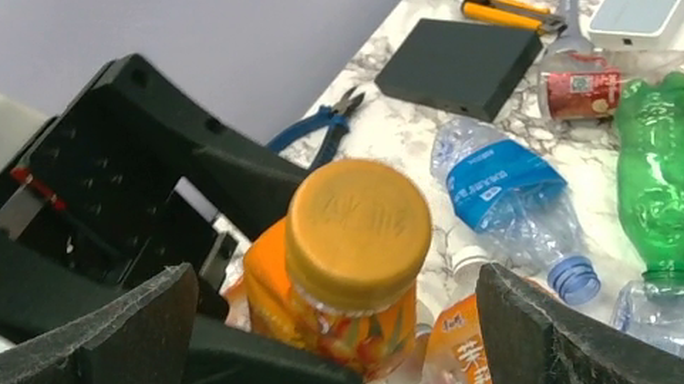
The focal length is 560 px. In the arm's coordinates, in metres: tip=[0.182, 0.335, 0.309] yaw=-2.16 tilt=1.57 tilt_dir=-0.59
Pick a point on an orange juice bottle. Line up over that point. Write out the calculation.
Orange juice bottle: pixel (330, 273)
Where the gripper would land: (333, 279)
Gap right in the picture ≈ 0.004 m
Gap up in the picture ≈ -0.004 m
Picture right, in the arm's axes = (cos(yaw), sin(yaw)) = (cos(-2.16), sin(-2.16)) = (-0.556, -0.831)
Picture up, in the arm's axes = (-sin(yaw), cos(yaw)) = (0.831, -0.556)
Move = gap right · picture right + gap up · picture up = 0.004 · (-0.556, -0.831) + (-0.004) · (0.831, -0.556) = (-0.006, -0.001) m
Target = tip + move = (0.182, 0.335) + (-0.006, -0.001) = (0.176, 0.334) m
Length of the move = √((-0.006)² + (-0.001)²) = 0.006 m
Lined up to begin with (within 0.02 m)? 0.006 < 0.02, so yes
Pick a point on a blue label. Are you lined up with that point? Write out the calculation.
Blue label: pixel (504, 167)
Where the gripper would land: (333, 279)
Gap right in the picture ≈ 0.002 m
Gap up in the picture ≈ 0.243 m
Picture right, in the arm's axes = (cos(yaw), sin(yaw)) = (cos(-2.16), sin(-2.16)) = (-0.556, -0.831)
Picture up, in the arm's axes = (-sin(yaw), cos(yaw)) = (0.831, -0.556)
Move = gap right · picture right + gap up · picture up = 0.002 · (-0.556, -0.831) + 0.243 · (0.831, -0.556) = (0.201, -0.137) m
Target = tip + move = (0.182, 0.335) + (0.201, -0.137) = (0.383, 0.198) m
Length of the move = √(0.201² + (-0.137)²) = 0.243 m
Lined up (within 0.02 m)? 0.243 ≥ 0.02, so no
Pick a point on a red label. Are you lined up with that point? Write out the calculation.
Red label: pixel (576, 94)
Where the gripper would land: (333, 279)
Gap right in the picture ≈ 0.075 m
Gap up in the picture ≈ 0.274 m
Picture right, in the arm's axes = (cos(yaw), sin(yaw)) = (cos(-2.16), sin(-2.16)) = (-0.556, -0.831)
Picture up, in the arm's axes = (-sin(yaw), cos(yaw)) = (0.831, -0.556)
Move = gap right · picture right + gap up · picture up = 0.075 · (-0.556, -0.831) + 0.274 · (0.831, -0.556) = (0.186, -0.215) m
Target = tip + move = (0.182, 0.335) + (0.186, -0.215) = (0.368, 0.120) m
Length of the move = √(0.186² + (-0.215)²) = 0.284 m
Lined up (within 0.02 m)? 0.284 ≥ 0.02, so no
